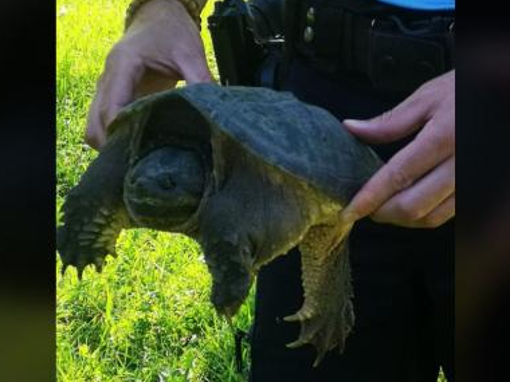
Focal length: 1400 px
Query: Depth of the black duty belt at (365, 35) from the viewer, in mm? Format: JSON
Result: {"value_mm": 1534}
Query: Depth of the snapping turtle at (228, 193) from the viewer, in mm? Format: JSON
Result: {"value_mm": 1289}
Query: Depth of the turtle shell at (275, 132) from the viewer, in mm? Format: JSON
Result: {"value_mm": 1292}
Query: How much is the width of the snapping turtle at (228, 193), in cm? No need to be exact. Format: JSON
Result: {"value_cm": 24}
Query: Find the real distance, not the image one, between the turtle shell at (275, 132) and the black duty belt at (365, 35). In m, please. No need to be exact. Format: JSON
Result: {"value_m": 0.29}
